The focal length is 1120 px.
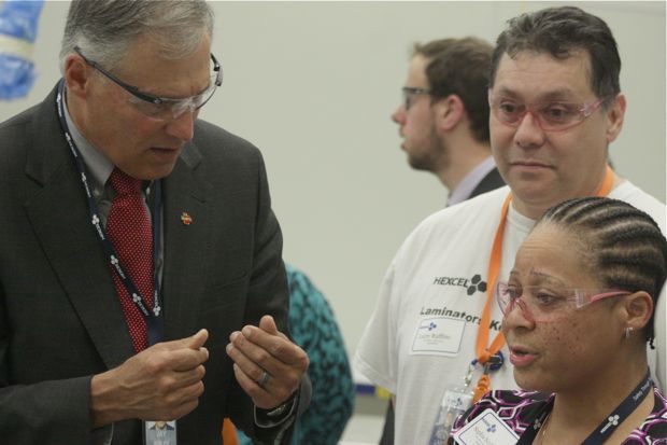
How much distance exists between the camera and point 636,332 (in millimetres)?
2100

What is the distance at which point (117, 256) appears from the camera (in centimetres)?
244

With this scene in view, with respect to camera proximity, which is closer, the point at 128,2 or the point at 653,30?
the point at 128,2

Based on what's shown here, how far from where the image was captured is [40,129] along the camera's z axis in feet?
8.02

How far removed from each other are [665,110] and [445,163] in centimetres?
180

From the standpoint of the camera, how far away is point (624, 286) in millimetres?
2100

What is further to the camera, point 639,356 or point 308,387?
point 308,387

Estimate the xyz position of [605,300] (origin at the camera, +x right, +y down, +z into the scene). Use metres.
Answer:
(0.51, 0.14, 2.08)

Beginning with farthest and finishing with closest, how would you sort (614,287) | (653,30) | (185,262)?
(653,30), (185,262), (614,287)

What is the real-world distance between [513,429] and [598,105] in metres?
0.88

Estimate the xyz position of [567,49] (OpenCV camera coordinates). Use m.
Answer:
(0.55, -0.41, 2.64)

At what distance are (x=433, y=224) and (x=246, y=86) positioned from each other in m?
2.90

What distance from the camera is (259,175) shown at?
2.69m

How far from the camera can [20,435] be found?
230 cm

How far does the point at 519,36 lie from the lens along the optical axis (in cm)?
271

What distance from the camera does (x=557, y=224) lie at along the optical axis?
7.21 ft

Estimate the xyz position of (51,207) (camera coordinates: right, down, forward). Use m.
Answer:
(-0.61, -0.03, 2.40)

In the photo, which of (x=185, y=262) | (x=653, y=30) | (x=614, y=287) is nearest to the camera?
(x=614, y=287)

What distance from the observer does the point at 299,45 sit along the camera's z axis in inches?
224

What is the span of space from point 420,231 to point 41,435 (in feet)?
3.76

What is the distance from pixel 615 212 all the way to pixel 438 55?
2.15m

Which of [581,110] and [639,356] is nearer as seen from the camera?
[639,356]

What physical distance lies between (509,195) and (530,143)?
9.6 inches
